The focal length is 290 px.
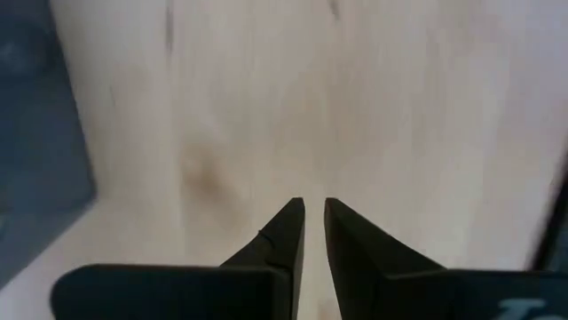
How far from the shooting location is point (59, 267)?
19.6cm

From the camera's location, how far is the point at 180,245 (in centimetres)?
19.3

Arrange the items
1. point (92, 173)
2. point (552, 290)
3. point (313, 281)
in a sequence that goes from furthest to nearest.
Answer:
point (313, 281)
point (92, 173)
point (552, 290)

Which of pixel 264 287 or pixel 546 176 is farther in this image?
pixel 546 176

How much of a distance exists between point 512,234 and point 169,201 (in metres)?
0.233

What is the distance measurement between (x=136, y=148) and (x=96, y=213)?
0.054 meters

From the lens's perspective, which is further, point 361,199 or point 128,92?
point 361,199

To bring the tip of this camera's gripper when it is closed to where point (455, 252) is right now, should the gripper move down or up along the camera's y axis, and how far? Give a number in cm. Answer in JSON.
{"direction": "down", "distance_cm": 4.4}

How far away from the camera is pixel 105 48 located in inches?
6.23

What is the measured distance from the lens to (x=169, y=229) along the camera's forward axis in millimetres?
190

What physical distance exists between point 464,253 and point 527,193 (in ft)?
0.187

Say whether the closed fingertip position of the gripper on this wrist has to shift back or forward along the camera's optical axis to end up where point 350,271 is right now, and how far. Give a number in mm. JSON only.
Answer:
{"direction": "back", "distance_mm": 35}

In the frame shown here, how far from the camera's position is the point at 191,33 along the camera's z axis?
157 millimetres

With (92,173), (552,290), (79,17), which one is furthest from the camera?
(92,173)

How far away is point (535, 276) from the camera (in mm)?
35

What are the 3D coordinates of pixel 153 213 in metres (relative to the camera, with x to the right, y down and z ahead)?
(-0.086, 0.033, 0.186)

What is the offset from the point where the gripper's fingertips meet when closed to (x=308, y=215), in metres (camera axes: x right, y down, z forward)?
(0.004, 0.016, 0.080)

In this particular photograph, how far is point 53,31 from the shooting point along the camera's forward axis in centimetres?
15.5

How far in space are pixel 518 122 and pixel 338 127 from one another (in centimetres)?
11.2

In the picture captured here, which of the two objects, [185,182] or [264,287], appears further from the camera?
[185,182]

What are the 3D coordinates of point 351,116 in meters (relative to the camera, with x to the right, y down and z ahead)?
(0.039, -0.027, 0.172)

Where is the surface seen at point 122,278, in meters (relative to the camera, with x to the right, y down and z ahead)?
(-0.020, 0.014, 0.035)

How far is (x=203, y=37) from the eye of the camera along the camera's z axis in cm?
15.7

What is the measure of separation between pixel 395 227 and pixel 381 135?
0.211 ft

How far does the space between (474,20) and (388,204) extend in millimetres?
117

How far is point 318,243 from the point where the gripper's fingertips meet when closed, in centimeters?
9.3

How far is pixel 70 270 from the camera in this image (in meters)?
0.197
